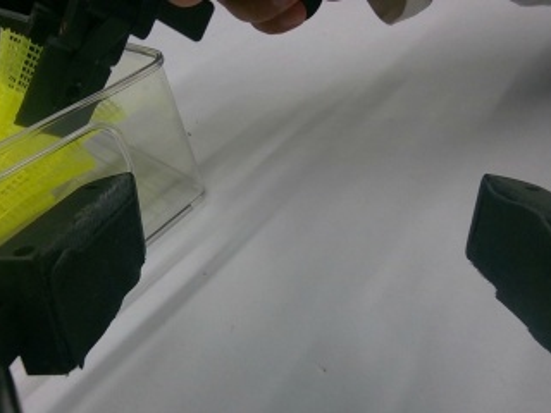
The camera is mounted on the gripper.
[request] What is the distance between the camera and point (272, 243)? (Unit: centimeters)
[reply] About 17.9 cm
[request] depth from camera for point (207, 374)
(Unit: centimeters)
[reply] About 13.7 cm
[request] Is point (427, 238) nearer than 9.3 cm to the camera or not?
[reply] Nope
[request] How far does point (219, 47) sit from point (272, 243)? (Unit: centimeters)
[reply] About 25.8 cm
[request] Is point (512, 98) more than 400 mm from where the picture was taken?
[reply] Nope
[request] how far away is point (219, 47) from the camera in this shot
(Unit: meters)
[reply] About 0.363 m
